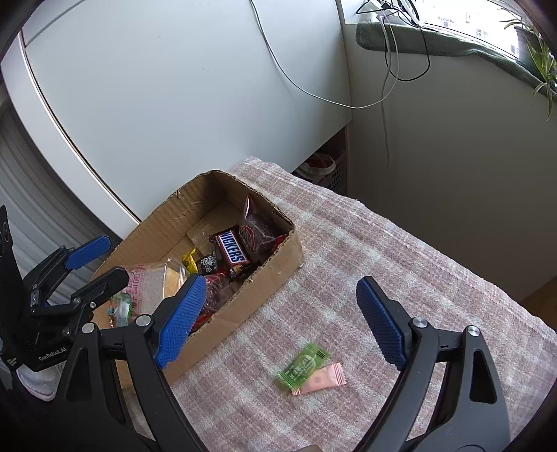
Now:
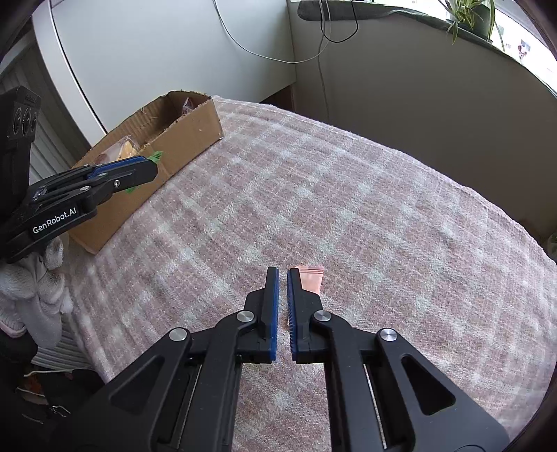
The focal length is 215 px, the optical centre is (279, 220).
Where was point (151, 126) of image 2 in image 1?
[193, 214]
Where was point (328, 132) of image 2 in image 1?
[434, 268]
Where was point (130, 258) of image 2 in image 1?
[208, 417]
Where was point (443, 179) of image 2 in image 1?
[522, 319]
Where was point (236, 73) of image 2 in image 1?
[290, 120]
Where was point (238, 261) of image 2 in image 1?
[338, 438]
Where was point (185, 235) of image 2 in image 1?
[277, 410]
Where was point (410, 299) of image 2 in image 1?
out of view
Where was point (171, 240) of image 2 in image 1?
[260, 413]
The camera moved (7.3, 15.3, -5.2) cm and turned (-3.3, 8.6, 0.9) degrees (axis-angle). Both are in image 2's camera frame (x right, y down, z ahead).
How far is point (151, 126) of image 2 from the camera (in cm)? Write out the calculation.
Same point in image 1: (193, 214)
Lens distortion: too large to triangulate
Depth ≈ 32.0 cm
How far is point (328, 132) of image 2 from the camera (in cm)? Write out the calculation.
Same point in image 1: (434, 268)
Lens distortion: too large to triangulate
Depth ≈ 25.9 cm
